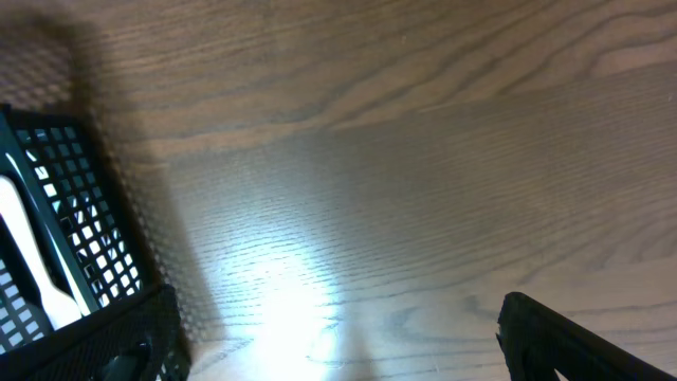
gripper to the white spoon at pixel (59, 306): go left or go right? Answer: The white spoon at pixel (59, 306) is positioned to the gripper's left.
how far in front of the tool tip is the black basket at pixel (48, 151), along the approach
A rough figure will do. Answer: The forward distance from the fingertips along the approach axis to the black basket at pixel (48, 151) is 6 inches.
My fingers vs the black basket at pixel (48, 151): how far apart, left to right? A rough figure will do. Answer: The horizontal offset in the image from the tool tip to the black basket at pixel (48, 151) is 8 inches left.
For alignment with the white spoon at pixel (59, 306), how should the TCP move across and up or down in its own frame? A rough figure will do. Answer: To center the white spoon at pixel (59, 306) on the tool axis, the gripper moves 10 inches left and 6 inches down.
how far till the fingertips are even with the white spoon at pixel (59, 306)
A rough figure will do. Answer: Along the tool axis, the white spoon at pixel (59, 306) sits beyond the tool tip by 6 inches.
